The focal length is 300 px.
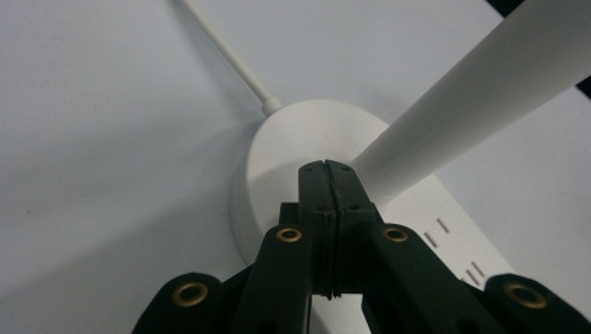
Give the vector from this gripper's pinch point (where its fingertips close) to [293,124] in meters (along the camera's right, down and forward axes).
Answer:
(-0.011, -0.026, 0.021)

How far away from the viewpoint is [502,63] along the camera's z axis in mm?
70

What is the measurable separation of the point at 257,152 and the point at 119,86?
7.9cm

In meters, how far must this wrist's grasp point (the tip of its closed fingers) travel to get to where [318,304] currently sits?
0.04

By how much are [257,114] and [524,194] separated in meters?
0.23

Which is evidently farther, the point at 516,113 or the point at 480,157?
the point at 480,157

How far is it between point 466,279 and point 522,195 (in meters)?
0.16

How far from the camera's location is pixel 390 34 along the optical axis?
285mm

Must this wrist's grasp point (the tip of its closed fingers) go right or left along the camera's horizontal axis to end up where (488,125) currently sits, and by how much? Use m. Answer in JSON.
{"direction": "right", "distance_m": 0.042}

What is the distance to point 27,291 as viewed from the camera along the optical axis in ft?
0.31

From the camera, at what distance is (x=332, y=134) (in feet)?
0.46

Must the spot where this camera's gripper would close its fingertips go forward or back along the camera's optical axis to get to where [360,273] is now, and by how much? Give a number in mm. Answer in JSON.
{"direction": "back", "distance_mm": 36}

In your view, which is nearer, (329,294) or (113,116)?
(329,294)

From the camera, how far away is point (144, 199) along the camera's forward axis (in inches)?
4.86

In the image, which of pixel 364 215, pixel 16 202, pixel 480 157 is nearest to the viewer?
pixel 364 215

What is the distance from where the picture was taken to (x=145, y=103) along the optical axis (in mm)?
145

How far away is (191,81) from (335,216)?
4.85 inches

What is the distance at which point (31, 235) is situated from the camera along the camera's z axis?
0.337ft

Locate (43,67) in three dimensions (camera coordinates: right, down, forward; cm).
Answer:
(-11.2, -4.4, 13.3)

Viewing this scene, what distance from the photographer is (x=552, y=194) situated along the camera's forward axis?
26.3 centimetres

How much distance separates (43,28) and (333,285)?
0.17m

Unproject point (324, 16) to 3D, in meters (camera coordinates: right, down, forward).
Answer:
(0.024, -0.126, 0.251)

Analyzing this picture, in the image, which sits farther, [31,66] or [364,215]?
[31,66]

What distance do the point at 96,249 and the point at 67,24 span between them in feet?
0.38

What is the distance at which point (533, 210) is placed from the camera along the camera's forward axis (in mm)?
237

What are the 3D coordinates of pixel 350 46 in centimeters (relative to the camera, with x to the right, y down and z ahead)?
(4.4, -9.8, 24.5)

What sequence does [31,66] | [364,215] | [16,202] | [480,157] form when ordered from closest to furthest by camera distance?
1. [364,215]
2. [16,202]
3. [31,66]
4. [480,157]
